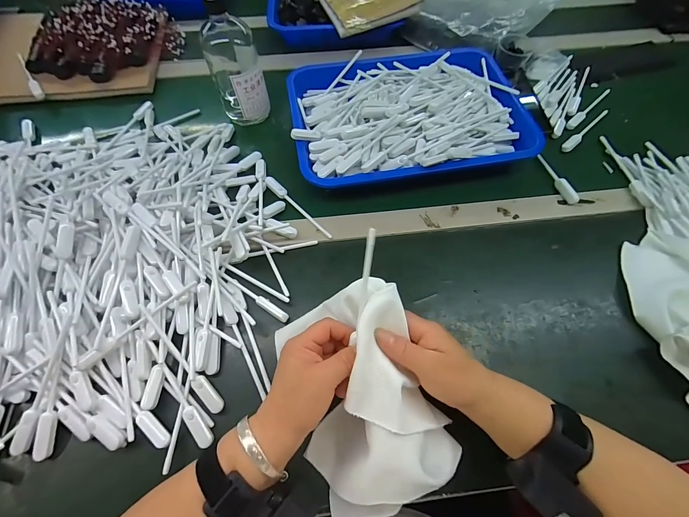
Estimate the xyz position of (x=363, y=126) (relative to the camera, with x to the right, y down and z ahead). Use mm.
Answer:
(28, -197, 467)

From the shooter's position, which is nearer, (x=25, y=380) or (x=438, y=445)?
(x=438, y=445)

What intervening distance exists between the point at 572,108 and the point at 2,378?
0.90m

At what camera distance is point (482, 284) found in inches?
15.98

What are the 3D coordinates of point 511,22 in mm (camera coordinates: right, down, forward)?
(327, -463, 611)

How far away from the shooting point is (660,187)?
453 mm

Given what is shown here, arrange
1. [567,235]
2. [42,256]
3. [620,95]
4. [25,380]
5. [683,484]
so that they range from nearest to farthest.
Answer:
[683,484] → [25,380] → [42,256] → [567,235] → [620,95]

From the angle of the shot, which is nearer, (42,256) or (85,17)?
(42,256)

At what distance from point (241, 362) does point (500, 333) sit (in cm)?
30.9

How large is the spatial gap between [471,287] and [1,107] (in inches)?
33.16

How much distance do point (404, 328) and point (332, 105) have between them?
1.252 feet

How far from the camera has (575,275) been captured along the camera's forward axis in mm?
416

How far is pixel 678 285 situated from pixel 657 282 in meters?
0.02

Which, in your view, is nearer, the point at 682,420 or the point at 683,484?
the point at 683,484

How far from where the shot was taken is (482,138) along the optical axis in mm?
488

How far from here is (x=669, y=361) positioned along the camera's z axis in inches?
13.49

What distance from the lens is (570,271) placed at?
1.372 feet

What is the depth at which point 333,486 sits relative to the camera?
302 mm

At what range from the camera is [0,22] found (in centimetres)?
61.1

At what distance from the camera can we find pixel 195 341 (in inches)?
13.75

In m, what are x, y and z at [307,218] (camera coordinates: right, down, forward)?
(-0.052, -0.057, 0.440)

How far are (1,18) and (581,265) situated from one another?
112.8cm

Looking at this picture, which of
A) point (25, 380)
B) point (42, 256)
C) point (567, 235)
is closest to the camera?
point (25, 380)
